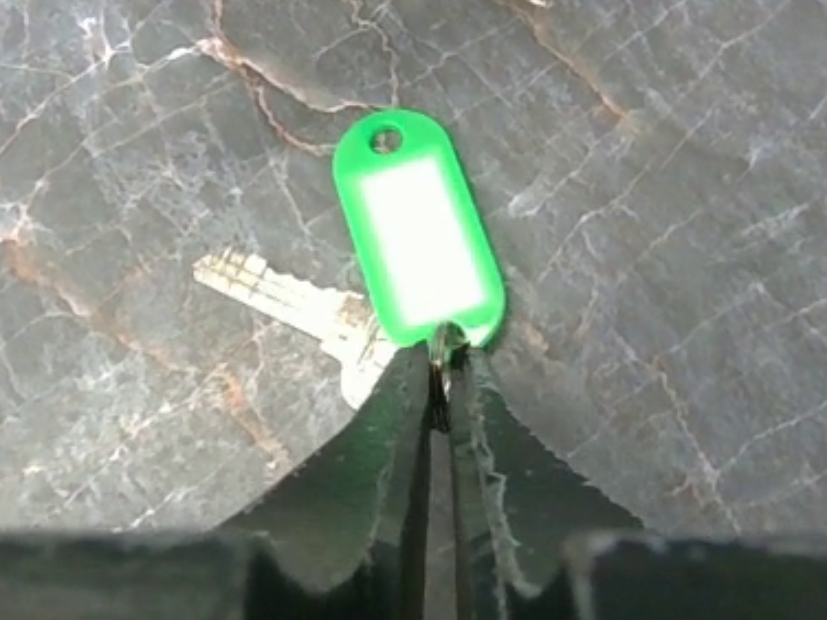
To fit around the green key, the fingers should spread 2 cm.
